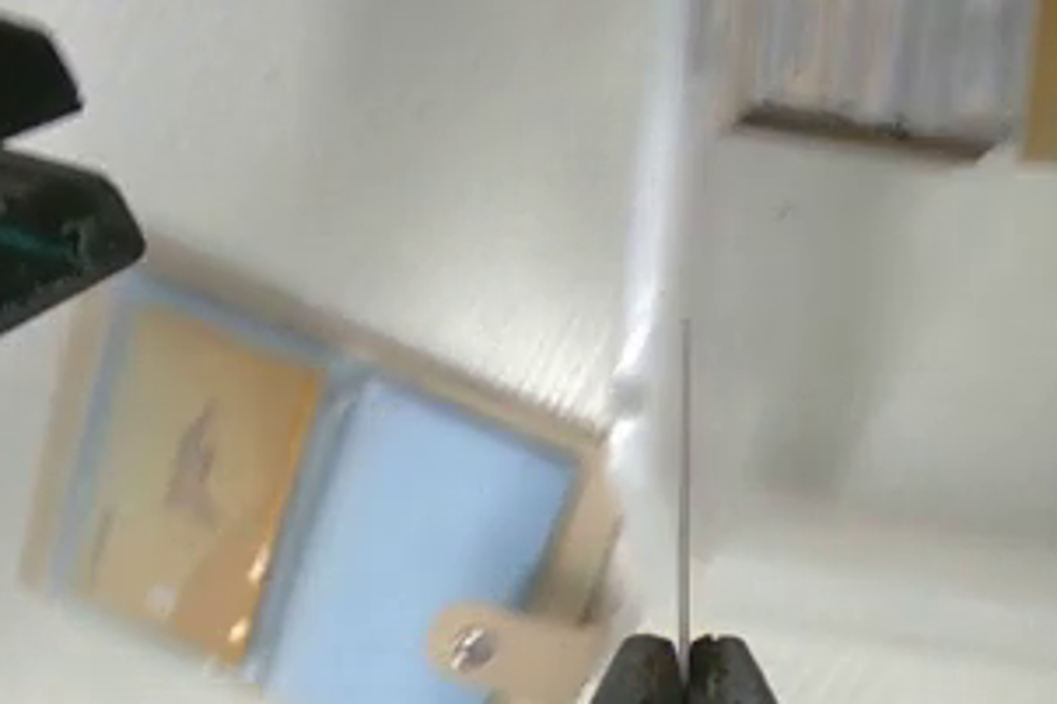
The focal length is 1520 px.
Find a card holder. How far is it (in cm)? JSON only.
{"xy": [320, 513], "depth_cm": 39.1}
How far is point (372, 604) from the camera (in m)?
0.39
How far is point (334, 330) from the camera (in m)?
0.39
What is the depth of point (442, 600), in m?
0.39
